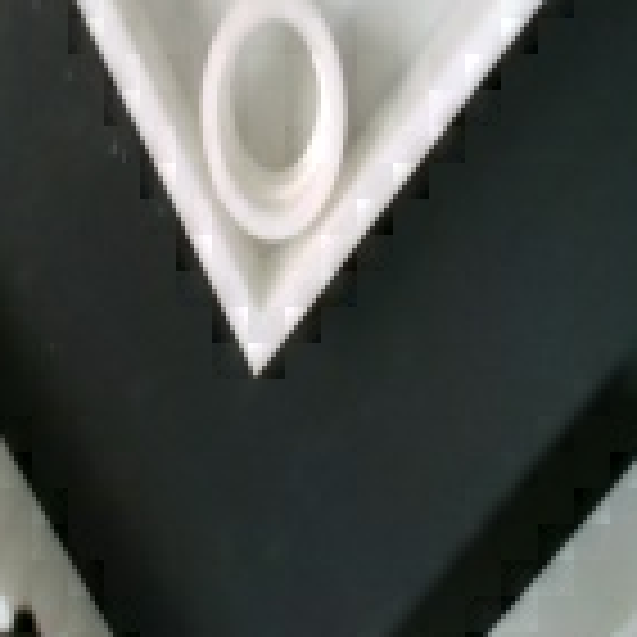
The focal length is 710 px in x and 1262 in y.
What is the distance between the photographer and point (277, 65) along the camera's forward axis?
17.9 cm

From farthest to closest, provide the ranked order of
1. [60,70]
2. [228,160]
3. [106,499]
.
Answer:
[106,499] → [60,70] → [228,160]

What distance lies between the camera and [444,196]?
0.19m

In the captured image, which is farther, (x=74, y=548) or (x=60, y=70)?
(x=74, y=548)

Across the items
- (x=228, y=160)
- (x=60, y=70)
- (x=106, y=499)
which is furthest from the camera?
(x=106, y=499)

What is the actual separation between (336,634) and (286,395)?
4.6 centimetres

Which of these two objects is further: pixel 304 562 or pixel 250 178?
pixel 304 562

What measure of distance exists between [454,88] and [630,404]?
8.8cm

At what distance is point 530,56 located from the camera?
7.38 inches

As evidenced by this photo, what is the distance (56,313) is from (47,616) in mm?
45

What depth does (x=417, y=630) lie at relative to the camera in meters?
0.22

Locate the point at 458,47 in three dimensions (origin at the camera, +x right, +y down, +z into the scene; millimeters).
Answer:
(31, -34, 158)

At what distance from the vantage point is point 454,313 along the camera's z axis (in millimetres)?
199

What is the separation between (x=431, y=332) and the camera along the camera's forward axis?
0.656 feet

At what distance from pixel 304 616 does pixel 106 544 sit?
5.9 centimetres

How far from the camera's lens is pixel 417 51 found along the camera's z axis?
0.18 metres

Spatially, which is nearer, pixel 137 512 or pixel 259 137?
pixel 259 137

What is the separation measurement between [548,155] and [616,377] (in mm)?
43

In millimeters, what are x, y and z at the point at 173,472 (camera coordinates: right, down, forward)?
(-41, 25, 202)

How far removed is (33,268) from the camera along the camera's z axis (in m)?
0.19

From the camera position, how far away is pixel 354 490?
0.21 meters

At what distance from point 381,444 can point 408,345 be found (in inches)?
0.72

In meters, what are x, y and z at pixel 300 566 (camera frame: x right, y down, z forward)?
(-0.005, 0.041, 0.210)
